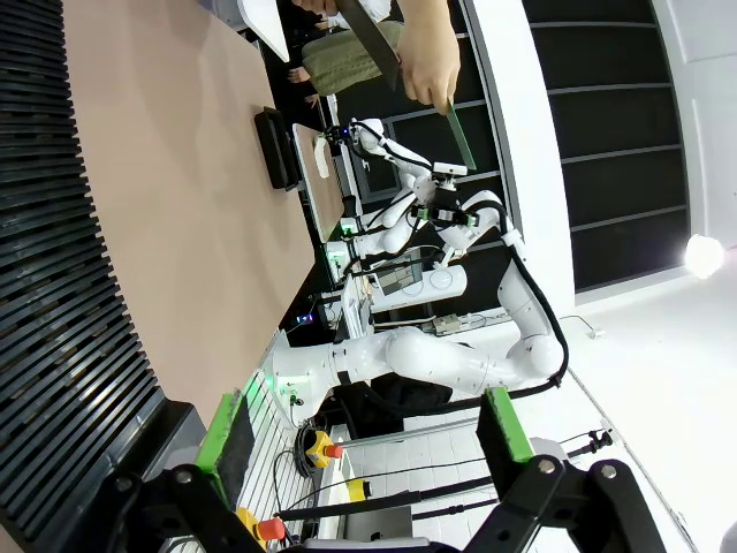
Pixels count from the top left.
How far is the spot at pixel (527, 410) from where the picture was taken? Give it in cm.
about 351.9 cm
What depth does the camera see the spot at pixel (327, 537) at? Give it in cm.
about 96.0 cm
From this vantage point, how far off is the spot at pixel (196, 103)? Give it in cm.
about 52.4 cm
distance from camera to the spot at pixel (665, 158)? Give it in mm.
about 4455 mm
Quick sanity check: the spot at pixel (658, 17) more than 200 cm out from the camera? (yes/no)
yes
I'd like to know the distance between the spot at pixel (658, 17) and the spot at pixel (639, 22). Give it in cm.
about 38.7 cm
